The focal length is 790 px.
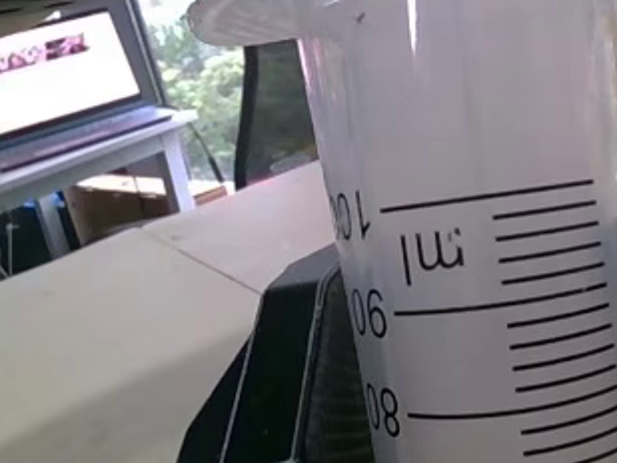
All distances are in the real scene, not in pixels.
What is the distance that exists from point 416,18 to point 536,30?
0.012m

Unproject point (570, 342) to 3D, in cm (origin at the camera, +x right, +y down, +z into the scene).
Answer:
(2.6, 1.1, 7.5)

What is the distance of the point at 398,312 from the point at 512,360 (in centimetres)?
1.2

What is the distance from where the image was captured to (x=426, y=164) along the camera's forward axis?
0.254 ft

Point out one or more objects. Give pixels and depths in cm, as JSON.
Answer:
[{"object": "syringe", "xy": [476, 320], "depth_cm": 7.6}]

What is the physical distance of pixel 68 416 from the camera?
1.212 feet

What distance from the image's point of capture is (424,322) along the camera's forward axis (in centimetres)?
7.7

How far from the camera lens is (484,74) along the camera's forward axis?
7.5cm

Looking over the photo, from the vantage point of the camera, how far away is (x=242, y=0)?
0.087 meters

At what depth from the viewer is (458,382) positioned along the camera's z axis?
0.253 feet

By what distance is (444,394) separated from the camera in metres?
0.078

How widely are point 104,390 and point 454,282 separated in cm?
33.8

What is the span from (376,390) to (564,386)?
0.019 metres

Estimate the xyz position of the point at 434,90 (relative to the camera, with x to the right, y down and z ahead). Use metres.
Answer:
(0.012, -0.014, 0.077)

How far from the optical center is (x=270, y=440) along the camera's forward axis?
6.5 cm
